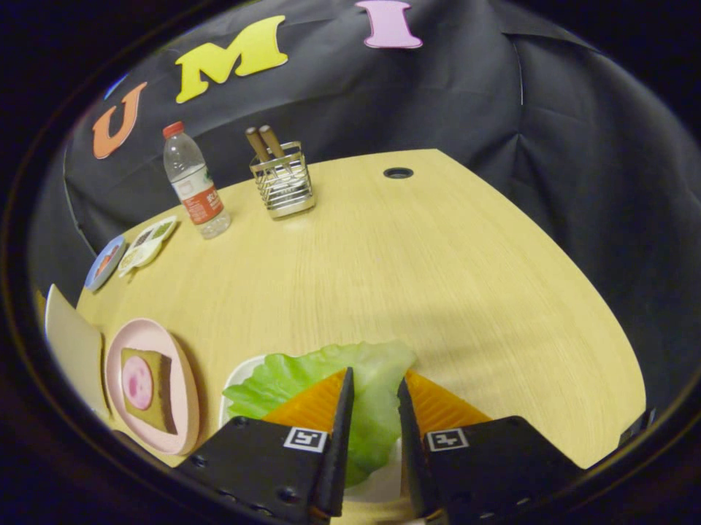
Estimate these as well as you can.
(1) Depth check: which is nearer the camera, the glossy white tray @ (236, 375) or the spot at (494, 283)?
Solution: the glossy white tray @ (236, 375)
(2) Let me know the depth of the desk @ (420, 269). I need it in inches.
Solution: ~9.1 inches
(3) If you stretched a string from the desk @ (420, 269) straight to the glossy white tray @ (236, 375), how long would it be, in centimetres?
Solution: ~21.6 centimetres
